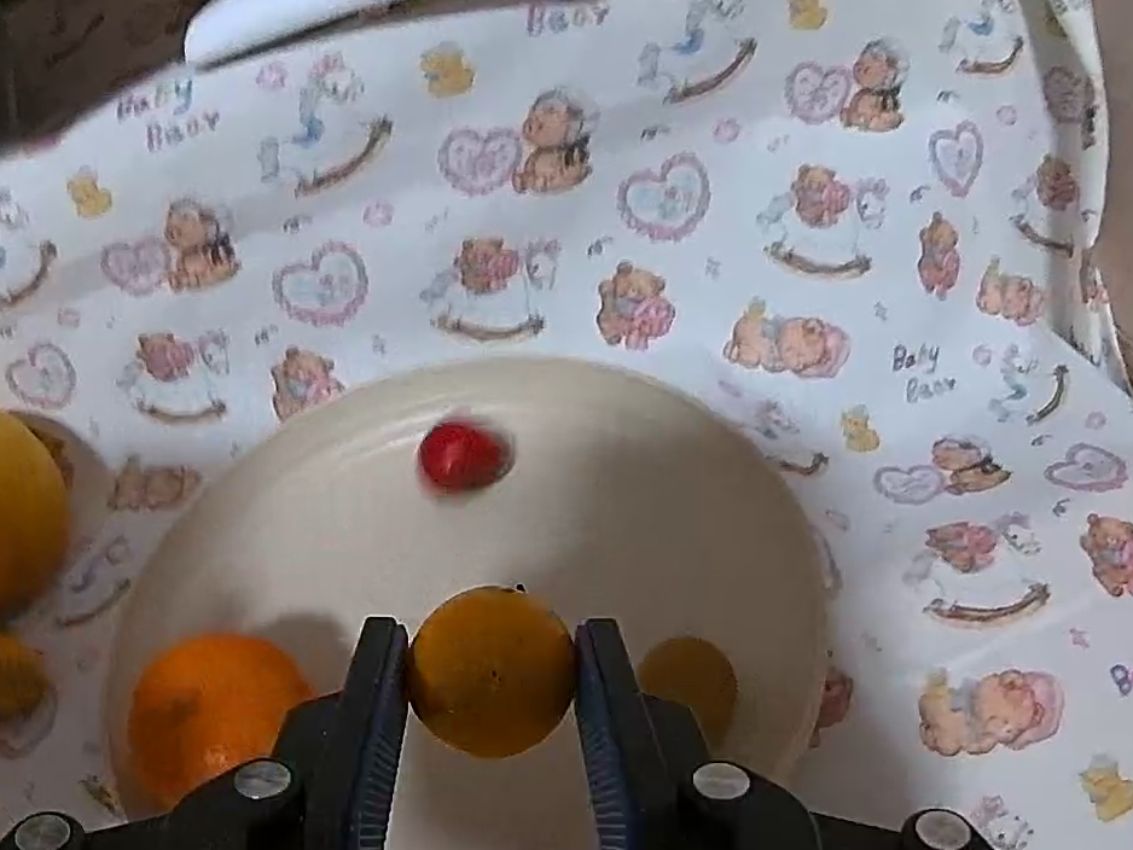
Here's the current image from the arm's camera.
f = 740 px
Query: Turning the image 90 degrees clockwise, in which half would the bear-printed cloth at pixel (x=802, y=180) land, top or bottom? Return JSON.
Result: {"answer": "bottom"}
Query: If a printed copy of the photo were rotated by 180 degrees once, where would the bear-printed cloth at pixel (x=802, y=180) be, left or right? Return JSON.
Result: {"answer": "left"}
